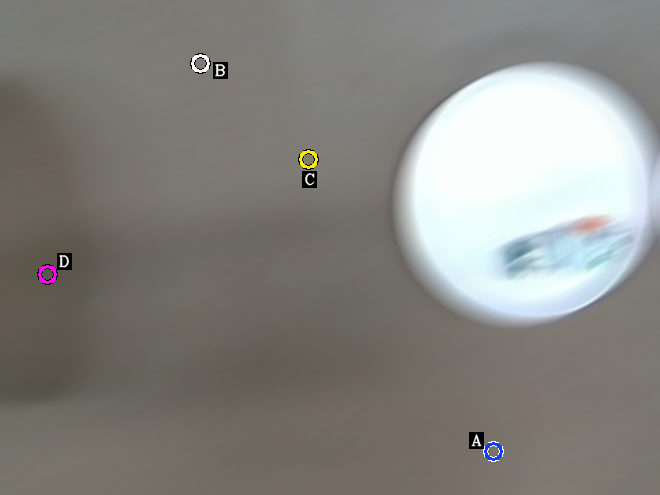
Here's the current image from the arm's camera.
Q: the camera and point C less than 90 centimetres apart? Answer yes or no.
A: yes
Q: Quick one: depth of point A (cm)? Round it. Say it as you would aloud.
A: sixty-two centimetres
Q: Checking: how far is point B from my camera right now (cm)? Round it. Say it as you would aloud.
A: fifty-eight centimetres
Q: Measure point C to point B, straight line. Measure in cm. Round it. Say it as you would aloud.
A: ten centimetres
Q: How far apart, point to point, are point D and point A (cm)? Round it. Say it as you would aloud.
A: thirty-eight centimetres
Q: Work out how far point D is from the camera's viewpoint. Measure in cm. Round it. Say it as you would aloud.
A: sixty-two centimetres
